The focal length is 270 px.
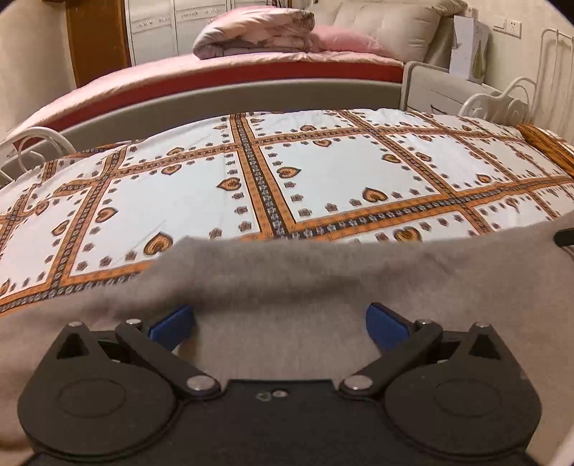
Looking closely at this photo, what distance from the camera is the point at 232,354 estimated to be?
0.383ft

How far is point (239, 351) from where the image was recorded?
0.386 feet

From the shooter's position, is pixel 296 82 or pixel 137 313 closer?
pixel 137 313

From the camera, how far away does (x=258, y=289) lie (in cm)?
13.7

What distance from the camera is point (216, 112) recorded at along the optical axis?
0.793 metres

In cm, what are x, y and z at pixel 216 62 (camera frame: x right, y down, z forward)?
(-22.0, -62.4, 74.5)

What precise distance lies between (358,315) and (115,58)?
158.42 inches

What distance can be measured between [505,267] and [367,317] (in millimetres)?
121

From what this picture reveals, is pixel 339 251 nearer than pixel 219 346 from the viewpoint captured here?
No

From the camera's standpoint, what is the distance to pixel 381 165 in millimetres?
271

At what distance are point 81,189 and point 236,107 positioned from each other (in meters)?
0.671

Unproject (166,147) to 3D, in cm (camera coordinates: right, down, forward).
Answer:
(-15.3, -13.0, 32.1)

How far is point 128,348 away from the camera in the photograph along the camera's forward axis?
0.073m

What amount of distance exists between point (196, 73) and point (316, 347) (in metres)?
0.914

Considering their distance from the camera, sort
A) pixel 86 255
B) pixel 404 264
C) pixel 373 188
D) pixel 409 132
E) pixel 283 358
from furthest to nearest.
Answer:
pixel 409 132, pixel 373 188, pixel 86 255, pixel 404 264, pixel 283 358

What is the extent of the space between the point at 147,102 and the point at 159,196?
0.703 metres

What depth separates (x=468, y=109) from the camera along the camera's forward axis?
550mm

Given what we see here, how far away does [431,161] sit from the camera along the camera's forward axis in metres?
0.292

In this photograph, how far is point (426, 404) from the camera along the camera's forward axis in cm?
4.7

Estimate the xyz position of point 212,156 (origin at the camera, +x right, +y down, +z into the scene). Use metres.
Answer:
(-0.080, -0.103, 0.294)

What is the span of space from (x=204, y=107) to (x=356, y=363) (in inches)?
34.41

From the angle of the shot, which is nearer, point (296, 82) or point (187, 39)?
point (296, 82)

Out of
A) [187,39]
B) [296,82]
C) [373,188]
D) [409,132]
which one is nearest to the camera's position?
[373,188]
